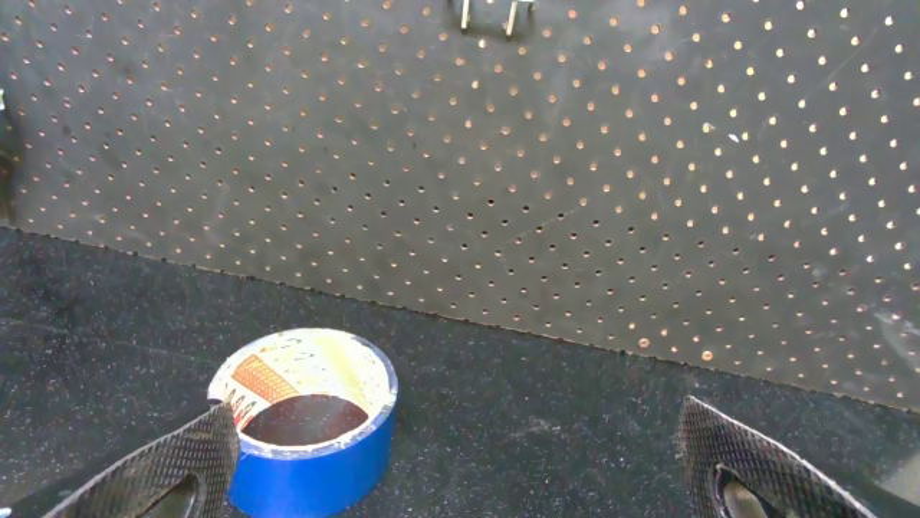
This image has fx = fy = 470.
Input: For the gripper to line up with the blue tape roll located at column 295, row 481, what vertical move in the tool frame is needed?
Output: Down 113 mm.
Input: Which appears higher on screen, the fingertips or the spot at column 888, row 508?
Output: The fingertips.
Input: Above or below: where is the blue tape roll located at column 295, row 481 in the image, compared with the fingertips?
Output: Below.
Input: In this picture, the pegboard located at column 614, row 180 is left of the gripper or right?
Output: Right.
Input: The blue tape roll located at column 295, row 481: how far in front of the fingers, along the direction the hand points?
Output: 66 mm.
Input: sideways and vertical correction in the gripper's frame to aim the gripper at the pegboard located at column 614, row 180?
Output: Right 104 mm and down 29 mm.
